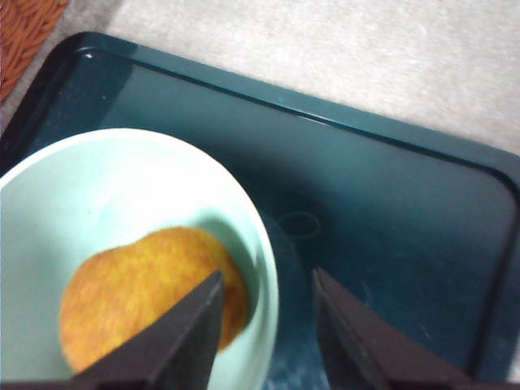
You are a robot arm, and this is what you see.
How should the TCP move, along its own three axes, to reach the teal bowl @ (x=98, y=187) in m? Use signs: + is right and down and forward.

[-0.074, -0.017, 0.048]

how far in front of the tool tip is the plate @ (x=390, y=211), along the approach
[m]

0.048

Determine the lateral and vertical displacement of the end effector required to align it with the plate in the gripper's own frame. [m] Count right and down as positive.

[0.055, -0.005]

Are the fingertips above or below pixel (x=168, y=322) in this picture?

above

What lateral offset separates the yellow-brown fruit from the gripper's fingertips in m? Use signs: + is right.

-0.046

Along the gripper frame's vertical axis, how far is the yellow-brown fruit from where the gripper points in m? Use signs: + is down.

0.007

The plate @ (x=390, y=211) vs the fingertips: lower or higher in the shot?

higher

